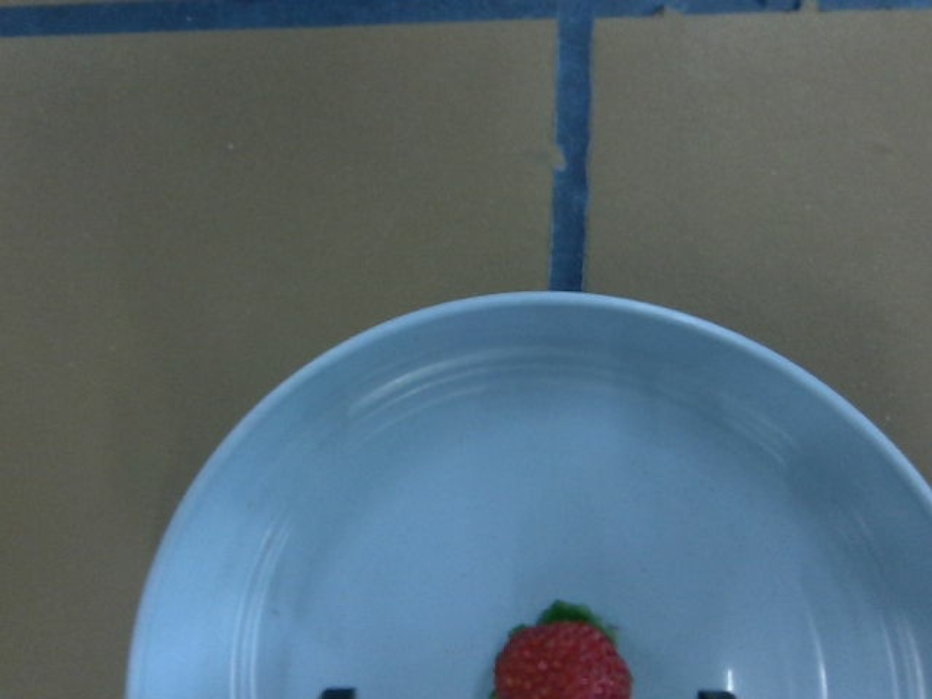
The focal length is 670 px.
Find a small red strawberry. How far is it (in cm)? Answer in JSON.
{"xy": [558, 658], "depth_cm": 16.2}
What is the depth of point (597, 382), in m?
0.171
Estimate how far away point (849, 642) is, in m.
0.160
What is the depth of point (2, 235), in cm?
20.2
